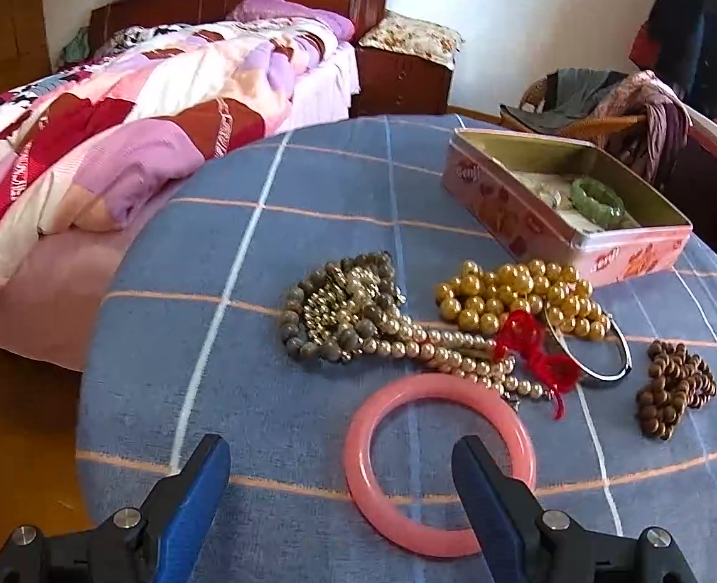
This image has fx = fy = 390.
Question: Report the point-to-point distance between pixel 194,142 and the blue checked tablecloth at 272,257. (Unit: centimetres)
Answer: approx 41.1 centimetres

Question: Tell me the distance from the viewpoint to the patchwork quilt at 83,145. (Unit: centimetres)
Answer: About 43.8 centimetres.

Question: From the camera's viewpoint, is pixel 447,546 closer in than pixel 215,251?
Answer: Yes.

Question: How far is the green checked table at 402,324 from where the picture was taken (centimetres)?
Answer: I can't answer that: there isn't a green checked table in the photo.

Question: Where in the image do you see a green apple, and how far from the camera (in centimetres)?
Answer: I don't see any green apple in this image.

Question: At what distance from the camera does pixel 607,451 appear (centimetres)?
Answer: Close to 14.2 centimetres.

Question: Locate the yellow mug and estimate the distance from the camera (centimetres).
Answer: I don't see the yellow mug anywhere in the frame.

